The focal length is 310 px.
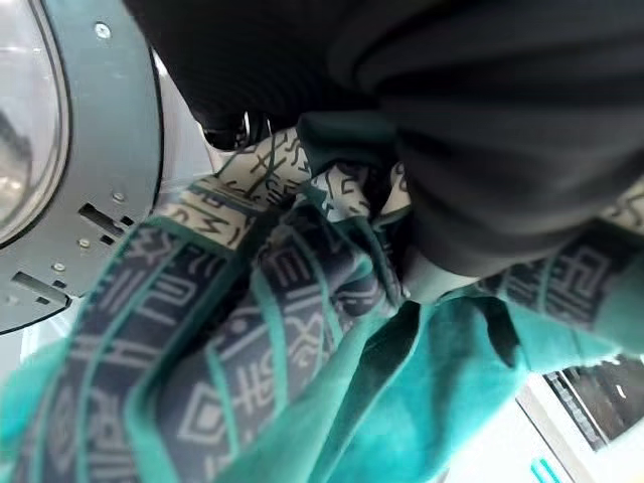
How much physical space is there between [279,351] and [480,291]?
5.7 cm

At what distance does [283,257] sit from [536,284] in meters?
0.060

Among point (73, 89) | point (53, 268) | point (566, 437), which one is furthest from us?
point (566, 437)

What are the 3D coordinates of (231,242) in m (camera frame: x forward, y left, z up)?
(0.075, 0.023, 0.004)

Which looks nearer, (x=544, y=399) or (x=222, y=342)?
(x=222, y=342)

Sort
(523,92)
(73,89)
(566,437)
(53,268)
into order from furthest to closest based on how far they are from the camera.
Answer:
(566,437)
(53,268)
(73,89)
(523,92)

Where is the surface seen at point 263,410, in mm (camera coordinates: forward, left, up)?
(69, 14, -33)

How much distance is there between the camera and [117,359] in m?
0.061

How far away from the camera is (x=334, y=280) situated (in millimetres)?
77

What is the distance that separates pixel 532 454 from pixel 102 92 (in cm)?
45.6

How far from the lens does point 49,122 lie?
0.199 meters

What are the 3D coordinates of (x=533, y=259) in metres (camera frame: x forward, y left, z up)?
(0.069, -0.045, 0.000)

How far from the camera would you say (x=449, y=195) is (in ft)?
0.205

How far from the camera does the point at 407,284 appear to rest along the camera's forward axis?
0.089m

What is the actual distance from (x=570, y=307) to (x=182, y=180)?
0.257 metres

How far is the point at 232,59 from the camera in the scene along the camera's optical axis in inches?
2.57

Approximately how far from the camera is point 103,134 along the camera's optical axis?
211mm

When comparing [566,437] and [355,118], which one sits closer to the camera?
[355,118]

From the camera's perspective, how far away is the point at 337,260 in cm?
7.8

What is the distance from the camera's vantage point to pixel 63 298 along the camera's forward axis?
0.836 feet

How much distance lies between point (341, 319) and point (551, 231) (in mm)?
52

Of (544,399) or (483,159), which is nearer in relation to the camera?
(483,159)
